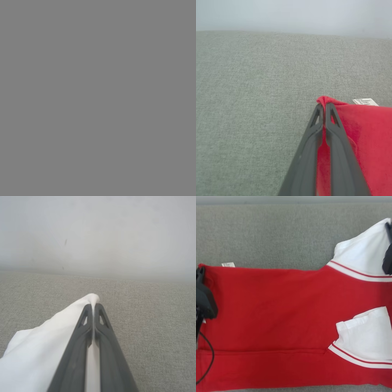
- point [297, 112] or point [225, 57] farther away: point [225, 57]
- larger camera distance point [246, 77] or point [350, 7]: point [350, 7]
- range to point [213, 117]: 6.5 inches
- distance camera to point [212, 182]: 5.2 inches
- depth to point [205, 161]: 5.6 inches
